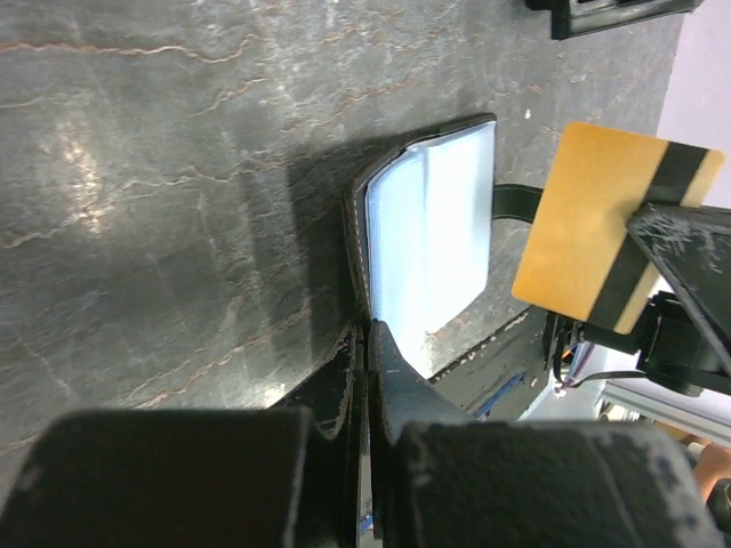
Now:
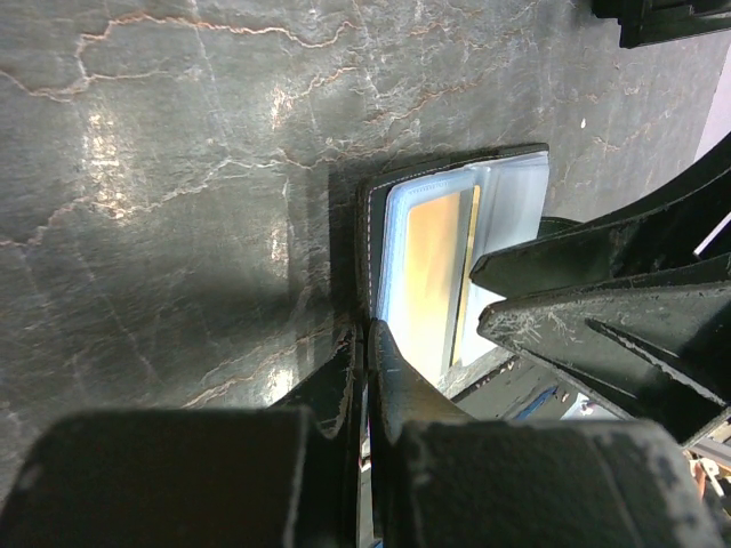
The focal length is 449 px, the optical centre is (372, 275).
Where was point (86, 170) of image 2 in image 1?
out of view
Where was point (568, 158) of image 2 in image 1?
[514, 149]
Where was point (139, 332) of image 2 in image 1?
[53, 356]
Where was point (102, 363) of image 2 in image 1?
[13, 390]
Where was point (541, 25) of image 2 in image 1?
[470, 22]
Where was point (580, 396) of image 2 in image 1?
[551, 380]
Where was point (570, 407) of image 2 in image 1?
[541, 391]
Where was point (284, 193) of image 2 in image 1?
[200, 208]
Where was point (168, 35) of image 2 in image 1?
[49, 62]
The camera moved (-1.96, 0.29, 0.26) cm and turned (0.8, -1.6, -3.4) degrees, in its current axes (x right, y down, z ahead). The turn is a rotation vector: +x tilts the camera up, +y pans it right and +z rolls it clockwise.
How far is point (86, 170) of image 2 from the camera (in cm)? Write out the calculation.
Same point in image 1: out of view, so can't triangulate
Depth ≈ 8.9 cm
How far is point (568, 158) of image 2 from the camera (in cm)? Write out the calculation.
Same point in image 1: (514, 149)
Lens distortion: small
Corrected for the turn = (514, 149) rotated by (-0.8, 1.6, 3.4) degrees = (534, 164)
Parallax in x = 534 - 568 = -34 px
Pixels from centre = 534 - 372 = 162 px
Depth = (focal length × move right - pixels from centre × move ahead) / parallax = (449 × (-1.96) - 162 × 0.26) / (-34) = (-880.04 - 42.12) / (-34) = -922.16 / (-34) = 27.1 cm
